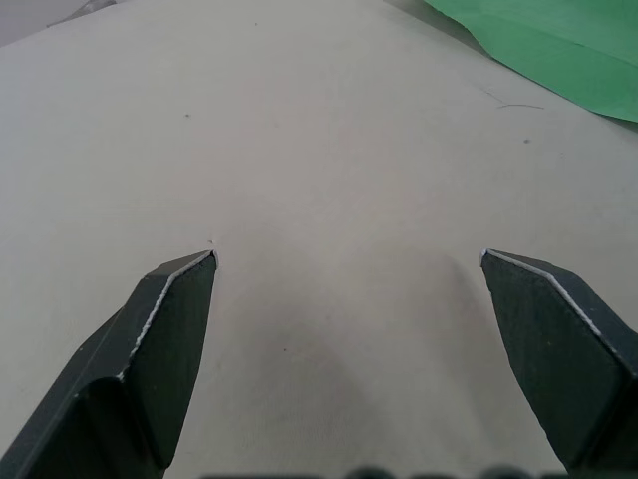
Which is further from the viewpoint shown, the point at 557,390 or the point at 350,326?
the point at 350,326

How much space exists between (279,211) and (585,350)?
0.097 m

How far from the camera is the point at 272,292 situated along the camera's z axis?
118 mm

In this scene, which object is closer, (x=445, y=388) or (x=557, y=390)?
(x=557, y=390)

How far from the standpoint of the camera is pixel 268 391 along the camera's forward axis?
10.2 centimetres

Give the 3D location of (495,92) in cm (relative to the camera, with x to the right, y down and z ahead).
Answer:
(7.6, -6.3, 16.7)

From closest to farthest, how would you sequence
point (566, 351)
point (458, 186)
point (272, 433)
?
point (566, 351) → point (272, 433) → point (458, 186)

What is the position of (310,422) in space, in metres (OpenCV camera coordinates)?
(-0.002, 0.046, 0.098)

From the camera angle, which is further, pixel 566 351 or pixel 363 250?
pixel 363 250

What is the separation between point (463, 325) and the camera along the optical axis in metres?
0.109

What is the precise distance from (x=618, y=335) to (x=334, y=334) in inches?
2.63

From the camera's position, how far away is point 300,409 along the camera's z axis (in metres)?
0.100

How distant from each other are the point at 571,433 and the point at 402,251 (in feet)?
0.222

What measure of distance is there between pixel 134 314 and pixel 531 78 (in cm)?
18.3

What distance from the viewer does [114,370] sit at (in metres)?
0.057

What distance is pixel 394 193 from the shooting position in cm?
13.9

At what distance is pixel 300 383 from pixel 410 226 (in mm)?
61

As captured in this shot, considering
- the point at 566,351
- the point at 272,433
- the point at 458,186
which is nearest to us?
the point at 566,351

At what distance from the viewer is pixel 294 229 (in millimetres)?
132

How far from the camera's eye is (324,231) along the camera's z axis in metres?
0.131

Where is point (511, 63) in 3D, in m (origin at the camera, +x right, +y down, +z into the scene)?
(0.087, -0.079, 0.176)

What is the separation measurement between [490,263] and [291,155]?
3.39 inches

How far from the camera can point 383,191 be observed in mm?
139
